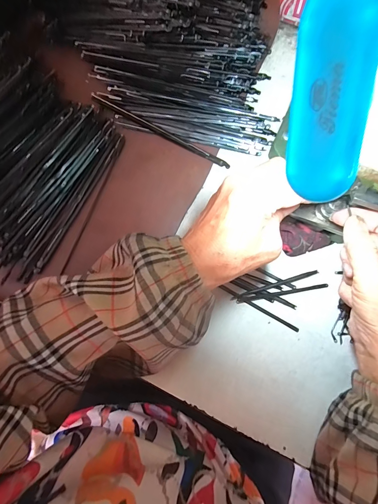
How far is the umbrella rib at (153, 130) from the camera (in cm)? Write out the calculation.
Edge pixels: (92, 96), (229, 168)
Physical span: about 18.9 cm
Span in the image = sqrt((229 - 92)^2 + (168 - 96)^2) = 155 px
Focal length: about 280 px
Depth = focal length * physical span / span in the image = 280 * 18.9 / 155 = 34.1 cm
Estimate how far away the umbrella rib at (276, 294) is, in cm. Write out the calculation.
Edge pixels: (237, 298), (326, 287)
Physical span: about 9.5 cm
Span in the image = sqrt((326 - 237)^2 + (298 - 287)^2) = 90 px
Depth = focal length * physical span / span in the image = 280 * 9.5 / 90 = 29.6 cm
